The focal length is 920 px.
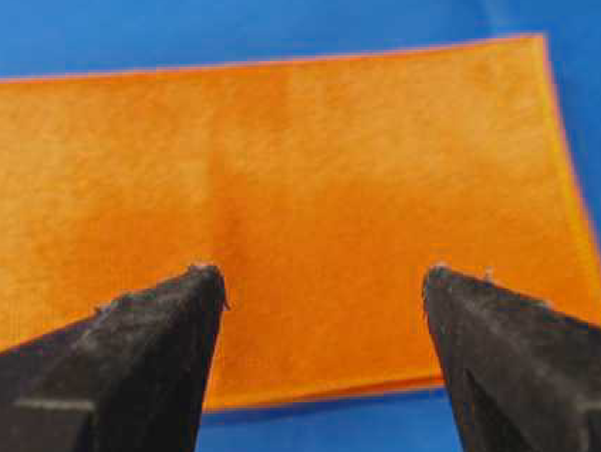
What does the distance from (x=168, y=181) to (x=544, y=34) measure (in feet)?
0.601

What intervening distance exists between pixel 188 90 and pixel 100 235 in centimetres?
7.5

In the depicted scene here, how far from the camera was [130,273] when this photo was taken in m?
0.336

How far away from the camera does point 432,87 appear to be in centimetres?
38.9

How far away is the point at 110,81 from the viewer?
0.378m

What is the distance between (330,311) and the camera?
335mm

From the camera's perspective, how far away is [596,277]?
35.1 cm

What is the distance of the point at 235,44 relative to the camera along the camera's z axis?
1.320 ft

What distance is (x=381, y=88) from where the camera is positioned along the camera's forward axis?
38.7cm

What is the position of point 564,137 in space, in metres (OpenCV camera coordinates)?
(0.111, -0.037, 0.387)

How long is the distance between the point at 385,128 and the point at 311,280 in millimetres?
77

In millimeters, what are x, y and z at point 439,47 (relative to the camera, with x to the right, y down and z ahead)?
(60, -76, 397)

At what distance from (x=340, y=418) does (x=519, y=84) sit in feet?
0.542

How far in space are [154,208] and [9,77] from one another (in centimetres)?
9.3

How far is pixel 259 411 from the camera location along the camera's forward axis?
32.2 centimetres

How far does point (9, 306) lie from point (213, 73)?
128mm

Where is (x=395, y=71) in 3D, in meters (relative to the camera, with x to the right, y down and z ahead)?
(0.040, -0.065, 0.392)

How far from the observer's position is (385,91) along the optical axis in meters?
0.387
